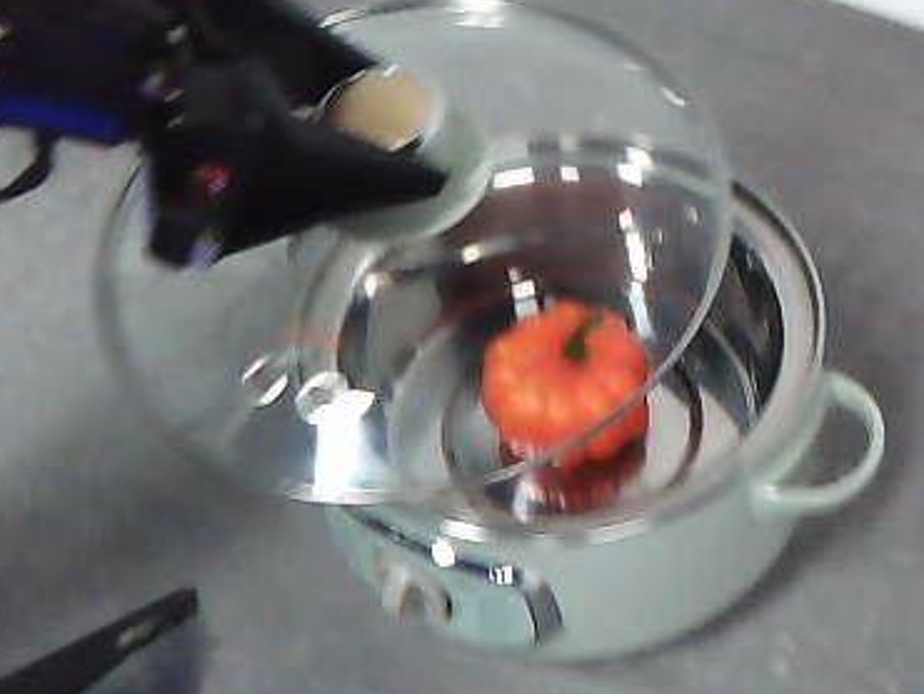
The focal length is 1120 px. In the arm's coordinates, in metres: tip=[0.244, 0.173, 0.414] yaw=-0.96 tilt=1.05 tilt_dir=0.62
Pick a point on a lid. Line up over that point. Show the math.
Lid: pixel (315, 358)
Going straight down, the gripper lands: below the picture
Offset right in the picture ≈ -0.129 m
Offset up in the picture ≈ 0.266 m
Picture right, in the arm's axes = (cos(yaw), sin(yaw)) = (cos(-0.96), sin(-0.96)) = (0.574, -0.819)
Picture up, in the arm's axes = (-sin(yaw), cos(yaw)) = (0.819, 0.574)
Move = offset right × picture right + offset up × picture up = -0.129 × (0.574, -0.819) + 0.266 × (0.819, 0.574) = (0.144, 0.258) m
Target = tip + move = (0.244, 0.173) + (0.144, 0.258) = (0.388, 0.431) m
Length of the move = √(0.144² + 0.258²) = 0.295 m
Already lined up (within 0.02 m)? 0.295 ≥ 0.02, so no
